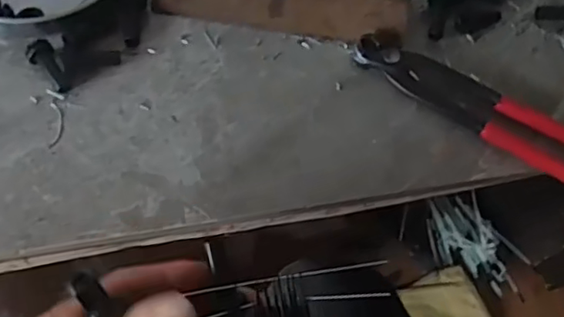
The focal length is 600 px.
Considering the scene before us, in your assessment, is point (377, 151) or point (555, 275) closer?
point (377, 151)

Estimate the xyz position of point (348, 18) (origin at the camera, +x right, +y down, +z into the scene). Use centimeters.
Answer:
(4.7, -10.0, 42.4)

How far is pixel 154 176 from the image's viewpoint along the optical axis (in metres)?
0.37

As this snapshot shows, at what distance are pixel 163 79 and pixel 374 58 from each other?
0.14m

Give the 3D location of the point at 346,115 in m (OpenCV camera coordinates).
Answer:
(0.043, -0.030, 0.401)

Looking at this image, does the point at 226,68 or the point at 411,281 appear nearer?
the point at 226,68

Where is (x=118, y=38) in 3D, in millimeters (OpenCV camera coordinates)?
(-115, -85, 412)

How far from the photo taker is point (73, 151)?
0.37 m

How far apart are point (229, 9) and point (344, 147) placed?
13.2 centimetres

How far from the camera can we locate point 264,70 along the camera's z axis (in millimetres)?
412

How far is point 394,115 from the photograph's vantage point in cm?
40.4

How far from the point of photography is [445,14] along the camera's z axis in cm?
44.6

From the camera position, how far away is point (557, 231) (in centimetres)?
105.8

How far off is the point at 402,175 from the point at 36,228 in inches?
8.91

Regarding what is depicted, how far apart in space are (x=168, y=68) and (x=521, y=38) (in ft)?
0.86

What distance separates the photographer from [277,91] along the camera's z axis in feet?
1.33

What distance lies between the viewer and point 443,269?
46.20 inches

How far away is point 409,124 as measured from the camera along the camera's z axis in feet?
1.31

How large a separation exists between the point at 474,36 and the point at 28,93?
31.8 centimetres

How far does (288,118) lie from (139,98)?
0.10 meters

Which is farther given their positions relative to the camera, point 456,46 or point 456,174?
point 456,46

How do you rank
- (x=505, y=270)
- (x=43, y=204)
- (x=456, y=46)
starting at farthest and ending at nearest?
1. (x=505, y=270)
2. (x=456, y=46)
3. (x=43, y=204)

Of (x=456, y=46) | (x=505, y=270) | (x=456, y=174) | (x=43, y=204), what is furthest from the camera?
(x=505, y=270)
